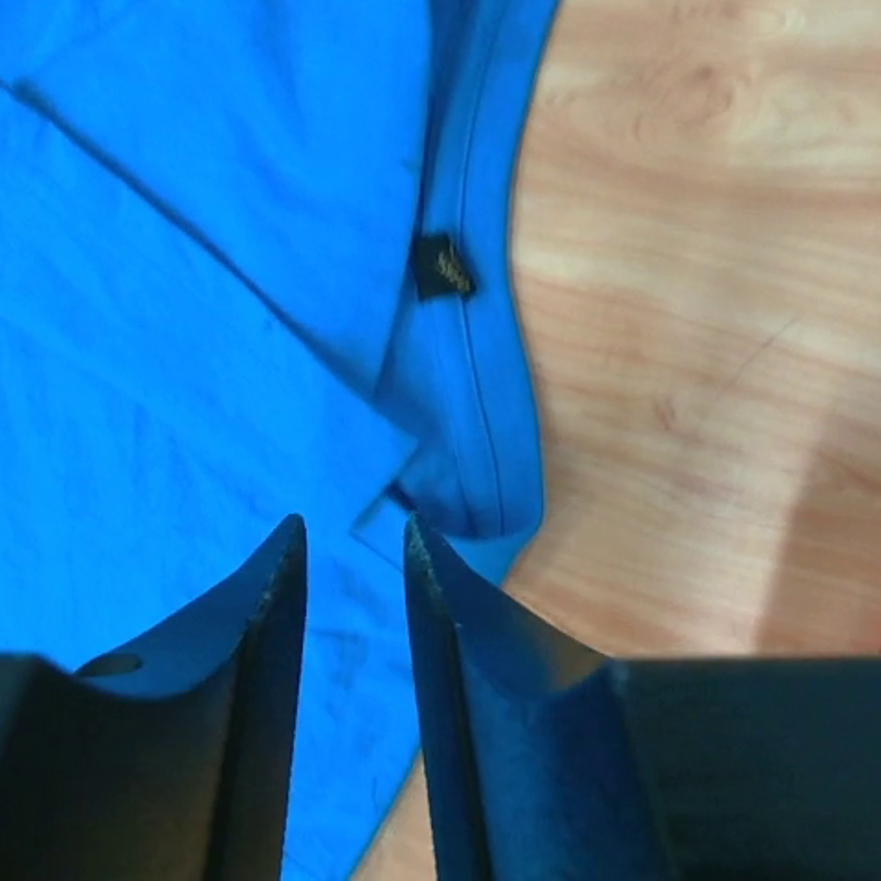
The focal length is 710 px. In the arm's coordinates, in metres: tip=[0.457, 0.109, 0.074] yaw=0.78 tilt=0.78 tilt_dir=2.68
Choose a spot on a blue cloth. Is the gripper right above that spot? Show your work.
Blue cloth: pixel (105, 322)
Spot straight below the gripper: (415, 486)
Offset right in the picture ≈ -0.098 m
Offset up in the picture ≈ 0.046 m
Picture right, in the arm's axes = (cos(yaw), sin(yaw)) = (cos(0.78), sin(0.78)) = (0.711, 0.703)
Picture up, in the arm's axes = (-sin(yaw), cos(yaw)) = (-0.703, 0.711)
Move = offset right × picture right + offset up × picture up = -0.098 × (0.711, 0.703) + 0.046 × (-0.703, 0.711) = (-0.102, -0.036) m
New position = tip + move = (0.457, 0.109) + (-0.102, -0.036) = (0.355, 0.073) m
Distance to move = √((-0.102)² + (-0.036)²) = 0.108 m
Lined up (within 0.02 m)? 0.108 ≥ 0.02, so no
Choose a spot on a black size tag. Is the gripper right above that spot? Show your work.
Black size tag: pixel (439, 270)
Spot straight below the gripper: (415, 486)
Offset right in the picture ≈ 0.007 m
Offset up in the picture ≈ 0.058 m
Picture right, in the arm's axes = (cos(yaw), sin(yaw)) = (cos(0.78), sin(0.78)) = (0.711, 0.703)
Picture up, in the arm's axes = (-sin(yaw), cos(yaw)) = (-0.703, 0.711)
Move = offset right × picture right + offset up × picture up = 0.007 × (0.711, 0.703) + 0.058 × (-0.703, 0.711) = (-0.036, 0.046) m
New position = tip + move = (0.457, 0.109) + (-0.036, 0.046) = (0.421, 0.155) m
Distance to move = √((-0.036)² + 0.046²) = 0.058 m
Lined up (within 0.02 m)? 0.058 ≥ 0.02, so no
